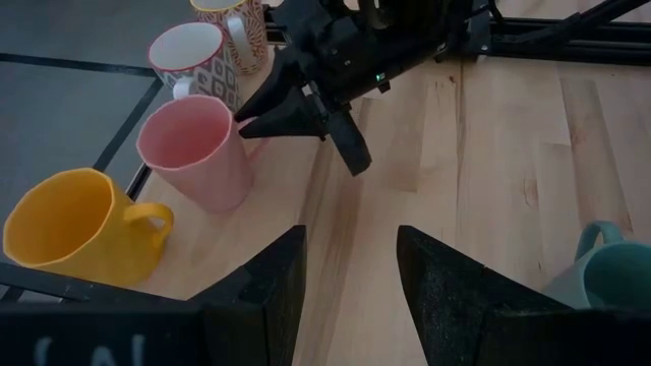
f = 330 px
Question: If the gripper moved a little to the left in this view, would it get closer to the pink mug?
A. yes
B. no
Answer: A

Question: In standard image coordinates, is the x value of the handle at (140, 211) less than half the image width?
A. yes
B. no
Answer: A

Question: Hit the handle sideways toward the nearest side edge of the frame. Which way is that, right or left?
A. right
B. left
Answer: B

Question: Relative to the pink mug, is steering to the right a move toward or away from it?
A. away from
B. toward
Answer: A

